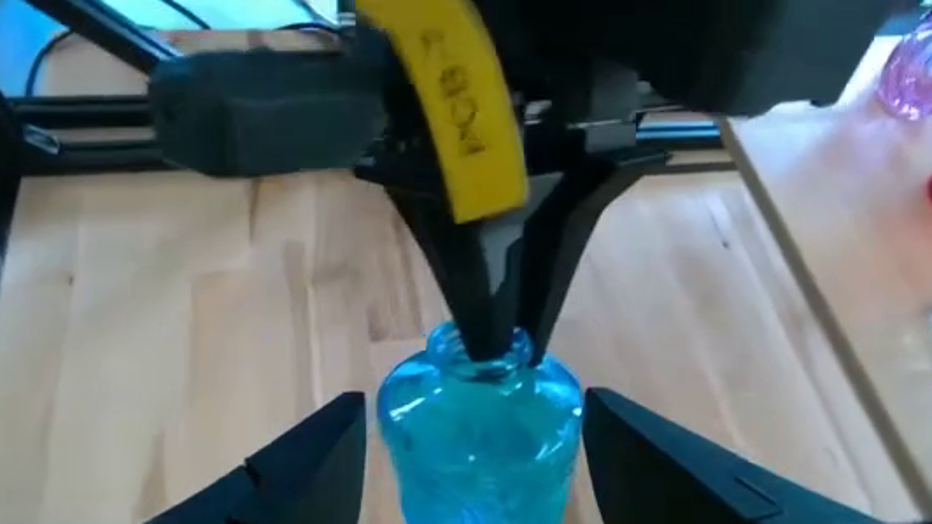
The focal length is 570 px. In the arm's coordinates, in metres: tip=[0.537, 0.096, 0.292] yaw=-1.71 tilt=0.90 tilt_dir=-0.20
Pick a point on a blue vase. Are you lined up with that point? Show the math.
Blue vase: pixel (479, 417)
Where the gripper would land if lowered vertically: (436, 502)
Offset right in the image ~ 0.011 m
Offset up in the image ~ 0.022 m
Image right, in the arm's axes = (cos(yaw), sin(yaw)) = (cos(-1.71), sin(-1.71)) = (-0.139, -0.990)
Image up, in the arm's axes = (-sin(yaw), cos(yaw)) = (0.990, -0.139)
Move = offset right * image right + offset up * image up = 0.011 * (-0.139, -0.990) + 0.022 * (0.990, -0.139) = (0.020, -0.014) m
Goal = tip + move = (0.537, 0.096) + (0.020, -0.014) = (0.557, 0.082) m
Length of the move = sqrt(0.020**2 + (-0.014)**2) = 0.024 m
Lined up (within 0.02 m)? 0.024 >= 0.02, so no
